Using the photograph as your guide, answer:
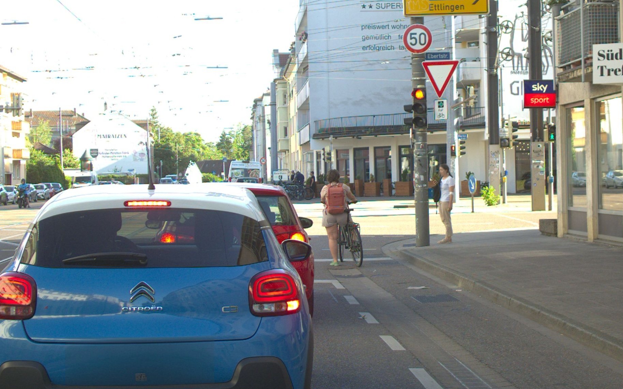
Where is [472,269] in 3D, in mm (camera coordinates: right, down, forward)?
(2348, 1086, 17089)

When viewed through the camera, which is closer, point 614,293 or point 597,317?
point 597,317

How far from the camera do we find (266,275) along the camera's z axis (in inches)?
228

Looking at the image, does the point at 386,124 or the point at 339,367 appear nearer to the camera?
the point at 339,367

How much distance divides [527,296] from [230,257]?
799 centimetres

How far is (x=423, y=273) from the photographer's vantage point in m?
18.5

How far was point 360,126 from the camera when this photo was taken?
73.9m

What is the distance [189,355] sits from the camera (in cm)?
552

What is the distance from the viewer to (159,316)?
5612mm

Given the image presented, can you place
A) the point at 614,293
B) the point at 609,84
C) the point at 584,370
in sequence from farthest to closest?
1. the point at 609,84
2. the point at 614,293
3. the point at 584,370

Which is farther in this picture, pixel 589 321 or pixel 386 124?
pixel 386 124

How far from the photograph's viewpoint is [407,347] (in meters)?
10.6

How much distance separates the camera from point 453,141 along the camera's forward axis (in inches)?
2684

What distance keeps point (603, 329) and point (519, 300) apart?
2520mm

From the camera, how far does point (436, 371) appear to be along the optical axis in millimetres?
9301

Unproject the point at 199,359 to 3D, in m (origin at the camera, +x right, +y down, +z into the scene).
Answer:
(-0.52, 0.77, 5.49)

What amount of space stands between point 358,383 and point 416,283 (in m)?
8.22

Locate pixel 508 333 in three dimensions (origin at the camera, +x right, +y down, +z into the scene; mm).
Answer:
(1899, 1334, 11285)

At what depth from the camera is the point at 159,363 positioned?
18.2 ft

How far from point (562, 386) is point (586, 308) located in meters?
3.74

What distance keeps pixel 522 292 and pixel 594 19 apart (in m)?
7.02

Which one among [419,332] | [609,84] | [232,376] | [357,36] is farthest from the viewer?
[357,36]

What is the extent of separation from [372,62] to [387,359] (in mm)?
64815
